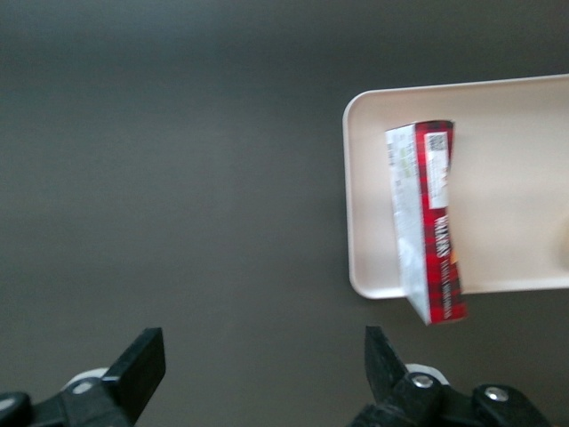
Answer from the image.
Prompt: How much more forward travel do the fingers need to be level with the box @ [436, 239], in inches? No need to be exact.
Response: 7 in

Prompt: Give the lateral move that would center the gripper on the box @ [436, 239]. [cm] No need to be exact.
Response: right 16 cm

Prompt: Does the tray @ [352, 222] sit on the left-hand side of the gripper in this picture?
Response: no

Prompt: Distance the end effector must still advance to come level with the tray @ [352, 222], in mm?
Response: 287 mm

